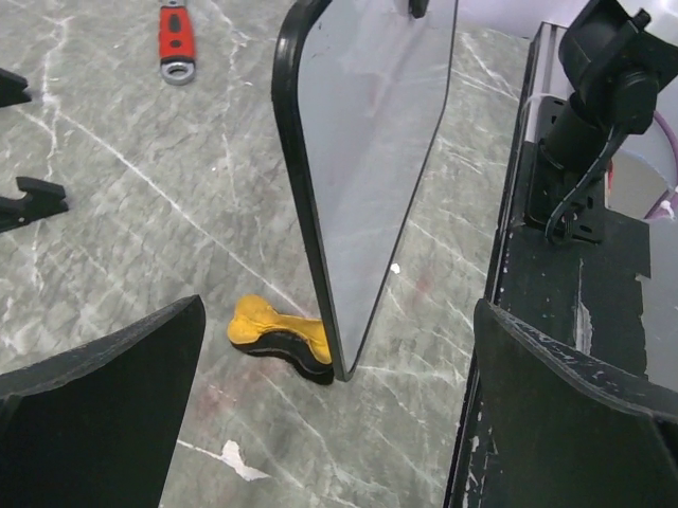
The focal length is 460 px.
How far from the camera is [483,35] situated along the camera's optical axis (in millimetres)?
590

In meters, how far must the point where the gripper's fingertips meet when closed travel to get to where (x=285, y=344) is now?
0.156

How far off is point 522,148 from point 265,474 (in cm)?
37.9

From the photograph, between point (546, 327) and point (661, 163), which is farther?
point (661, 163)

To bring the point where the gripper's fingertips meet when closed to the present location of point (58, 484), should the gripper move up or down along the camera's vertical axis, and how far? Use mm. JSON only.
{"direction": "down", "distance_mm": 20}

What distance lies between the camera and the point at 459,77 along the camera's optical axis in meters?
0.525

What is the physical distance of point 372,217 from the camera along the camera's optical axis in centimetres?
23.1

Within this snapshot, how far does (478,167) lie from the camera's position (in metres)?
0.437

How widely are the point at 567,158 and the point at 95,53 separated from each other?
48.9 centimetres

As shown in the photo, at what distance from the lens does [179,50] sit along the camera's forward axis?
48.3 centimetres

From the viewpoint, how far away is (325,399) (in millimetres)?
296

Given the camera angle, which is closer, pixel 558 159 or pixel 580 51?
pixel 580 51

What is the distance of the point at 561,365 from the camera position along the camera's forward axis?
0.088m

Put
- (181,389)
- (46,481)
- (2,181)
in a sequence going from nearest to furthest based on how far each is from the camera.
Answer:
(46,481), (181,389), (2,181)

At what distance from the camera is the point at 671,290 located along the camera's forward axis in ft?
1.201

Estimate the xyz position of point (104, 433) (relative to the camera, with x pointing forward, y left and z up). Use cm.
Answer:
(9.1, 4.6, -3.5)

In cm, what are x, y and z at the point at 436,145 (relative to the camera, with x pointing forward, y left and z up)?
(45.1, -9.8, 10.8)

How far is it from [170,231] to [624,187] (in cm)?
42.1

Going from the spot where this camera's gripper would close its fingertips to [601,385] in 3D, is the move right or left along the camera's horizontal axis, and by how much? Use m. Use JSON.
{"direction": "right", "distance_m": 0.046}

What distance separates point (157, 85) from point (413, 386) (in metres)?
0.385

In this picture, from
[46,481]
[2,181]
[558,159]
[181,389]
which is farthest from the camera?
[558,159]

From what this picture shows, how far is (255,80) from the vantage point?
0.486 metres

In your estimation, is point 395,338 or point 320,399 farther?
point 395,338

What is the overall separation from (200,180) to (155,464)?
1.032ft

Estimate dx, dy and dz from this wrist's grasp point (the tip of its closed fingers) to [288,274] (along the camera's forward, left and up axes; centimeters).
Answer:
(20.0, 3.8, 0.3)

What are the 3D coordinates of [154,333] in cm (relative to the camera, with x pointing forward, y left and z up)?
(11.2, 4.4, -1.9)

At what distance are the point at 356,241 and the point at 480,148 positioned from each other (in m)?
0.293
